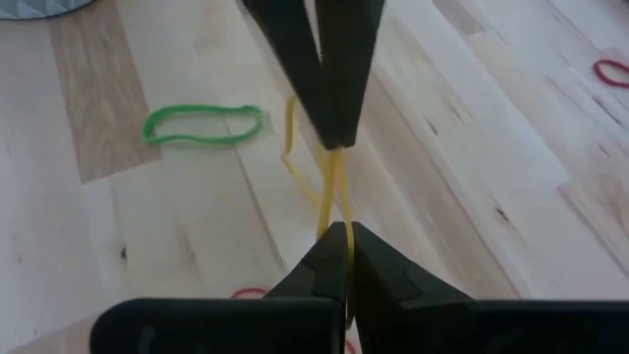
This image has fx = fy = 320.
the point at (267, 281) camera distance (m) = 0.176
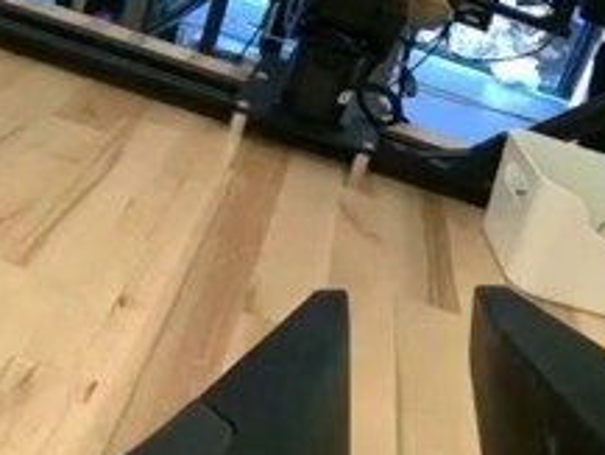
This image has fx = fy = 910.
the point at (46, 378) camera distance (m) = 0.396
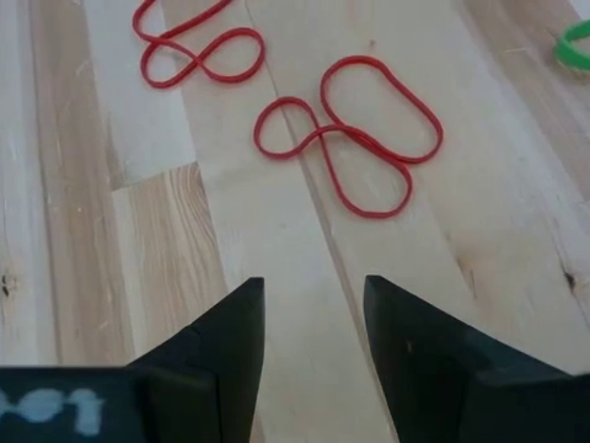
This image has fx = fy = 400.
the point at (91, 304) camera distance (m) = 0.169
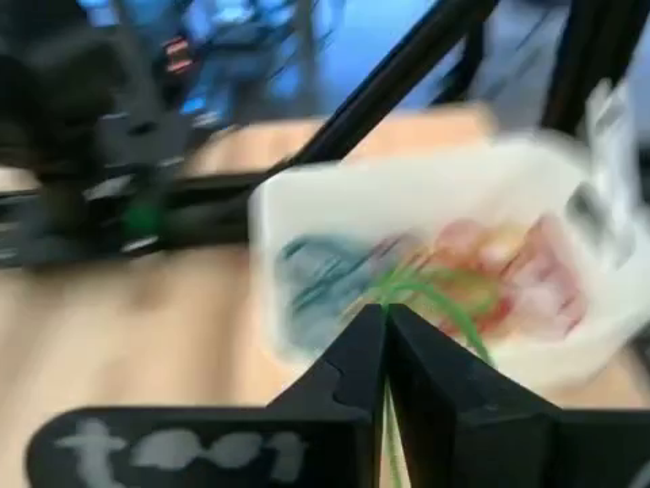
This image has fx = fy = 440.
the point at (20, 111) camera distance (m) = 0.260
